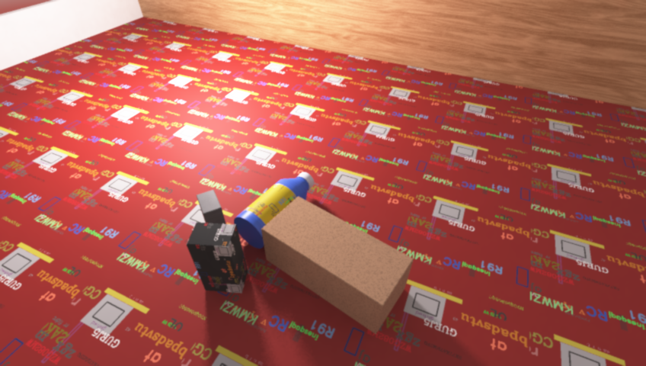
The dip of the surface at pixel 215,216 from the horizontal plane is 90°.
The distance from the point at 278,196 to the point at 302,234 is 4 inches.
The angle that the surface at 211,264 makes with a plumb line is 0°.
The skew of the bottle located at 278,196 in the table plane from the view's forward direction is 34°.
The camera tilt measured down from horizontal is 42°.
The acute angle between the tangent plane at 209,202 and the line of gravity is 90°.
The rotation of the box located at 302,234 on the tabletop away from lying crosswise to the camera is 36°.
